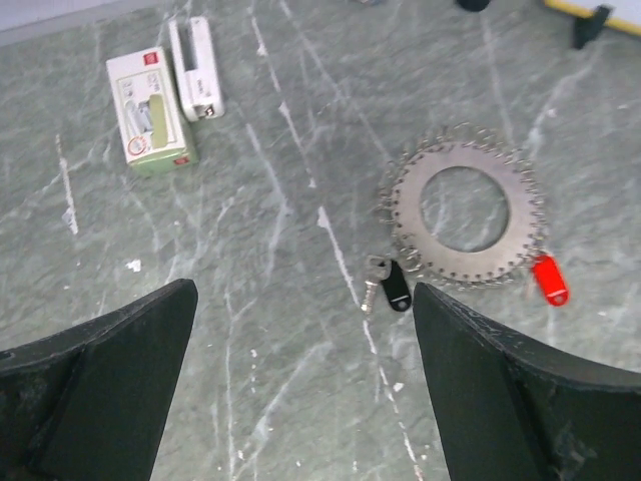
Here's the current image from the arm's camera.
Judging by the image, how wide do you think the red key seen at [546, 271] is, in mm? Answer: Just about 23 millimeters.
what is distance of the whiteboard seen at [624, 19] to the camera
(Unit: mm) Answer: Depth: 393 millimeters.
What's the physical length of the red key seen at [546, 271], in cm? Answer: About 5 centimeters.
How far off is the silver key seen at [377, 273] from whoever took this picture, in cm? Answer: Around 36 centimeters.
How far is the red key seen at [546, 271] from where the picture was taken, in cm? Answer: The red key seen at [546, 271] sits about 36 centimeters away.
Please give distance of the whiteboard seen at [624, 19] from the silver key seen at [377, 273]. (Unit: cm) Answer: They're about 36 centimeters apart.
